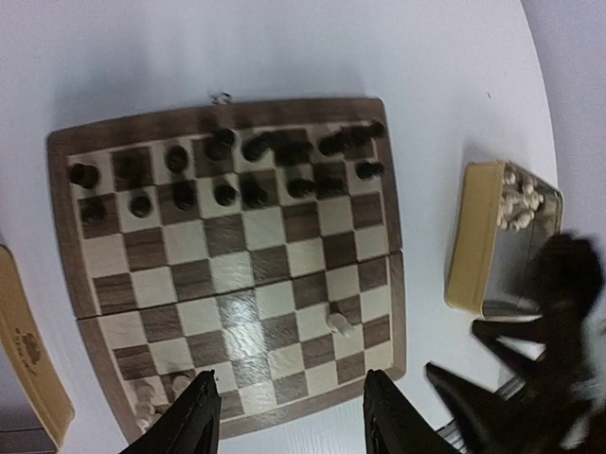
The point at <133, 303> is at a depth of 8.5 in.
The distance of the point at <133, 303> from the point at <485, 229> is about 13.5 in.
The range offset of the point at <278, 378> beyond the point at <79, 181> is 3.4 in.
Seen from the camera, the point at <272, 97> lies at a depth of 10.5 in.
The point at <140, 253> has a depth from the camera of 8.6 in.
